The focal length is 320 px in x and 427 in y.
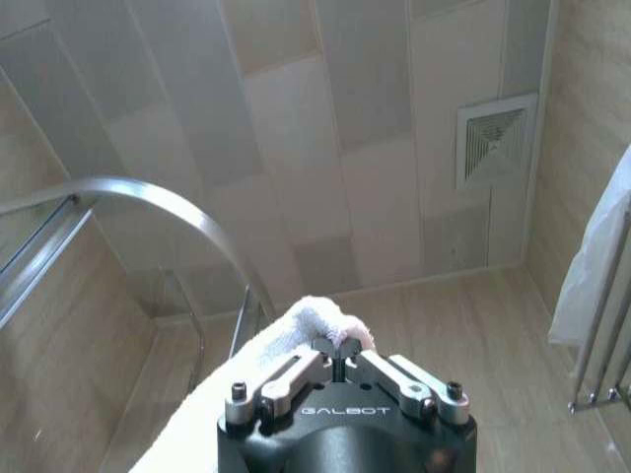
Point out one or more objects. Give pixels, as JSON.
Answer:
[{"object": "towel", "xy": [286, 339]}]

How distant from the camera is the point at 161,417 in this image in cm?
135.9
